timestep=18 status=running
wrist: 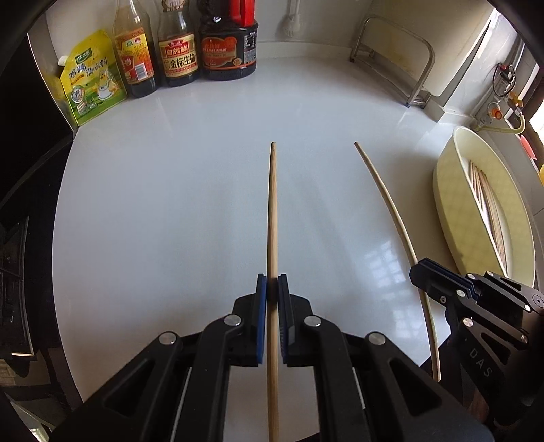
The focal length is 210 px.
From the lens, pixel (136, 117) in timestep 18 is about 0.25 metres away.
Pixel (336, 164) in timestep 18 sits 0.23 metres from the camera.
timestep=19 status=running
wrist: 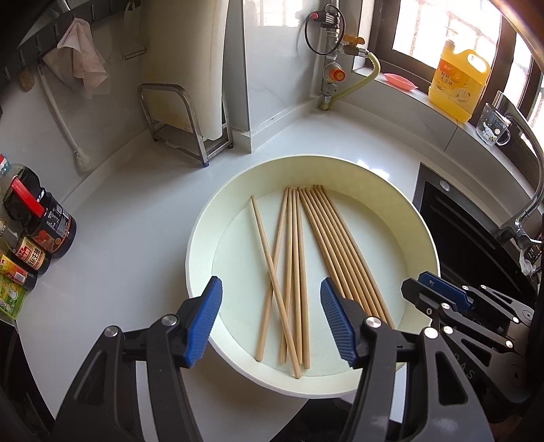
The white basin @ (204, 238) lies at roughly 0.23 metres from the camera.
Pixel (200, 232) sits 0.22 metres from the camera.
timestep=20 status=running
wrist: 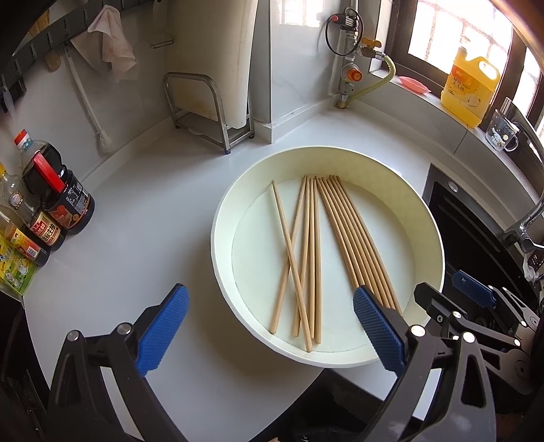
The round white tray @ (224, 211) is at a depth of 0.24 metres.
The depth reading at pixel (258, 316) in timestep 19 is 0.22 metres.
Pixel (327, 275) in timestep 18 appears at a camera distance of 0.18 metres.
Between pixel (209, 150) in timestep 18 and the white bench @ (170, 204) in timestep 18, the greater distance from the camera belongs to pixel (209, 150) in timestep 18.
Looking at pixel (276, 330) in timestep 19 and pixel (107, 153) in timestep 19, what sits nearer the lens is pixel (276, 330) in timestep 19.
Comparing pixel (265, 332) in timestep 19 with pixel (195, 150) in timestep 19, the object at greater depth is pixel (195, 150) in timestep 19.
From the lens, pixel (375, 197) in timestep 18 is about 0.22 metres away.
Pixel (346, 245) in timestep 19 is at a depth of 0.26 metres.
